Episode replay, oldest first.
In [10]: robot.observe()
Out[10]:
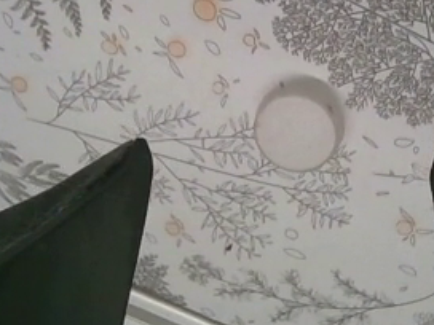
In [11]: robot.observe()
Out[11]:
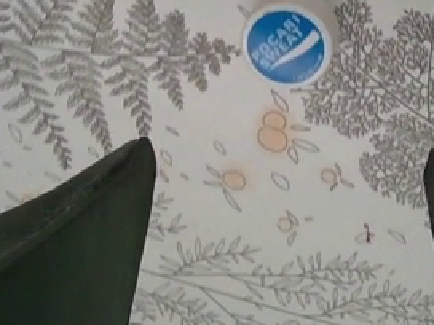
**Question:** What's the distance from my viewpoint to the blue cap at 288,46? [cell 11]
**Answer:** 19.4 centimeters

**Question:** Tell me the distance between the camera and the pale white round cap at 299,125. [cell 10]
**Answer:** 27.6 centimeters

